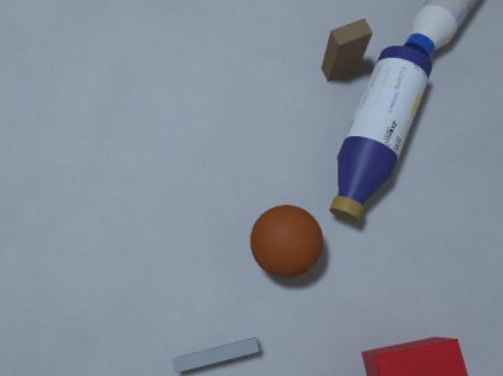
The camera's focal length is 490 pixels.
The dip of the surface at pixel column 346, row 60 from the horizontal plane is 90°.
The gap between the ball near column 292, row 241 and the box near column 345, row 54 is 15.1 cm.
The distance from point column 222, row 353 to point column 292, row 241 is 12.0 cm.
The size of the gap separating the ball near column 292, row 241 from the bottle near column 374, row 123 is 1.9 cm.
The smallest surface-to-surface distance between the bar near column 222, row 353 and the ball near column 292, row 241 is 5.7 cm.
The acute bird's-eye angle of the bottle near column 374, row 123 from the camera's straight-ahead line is 26°.
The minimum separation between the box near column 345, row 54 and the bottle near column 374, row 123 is 1.5 cm.
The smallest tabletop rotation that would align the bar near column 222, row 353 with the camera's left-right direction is 13°.
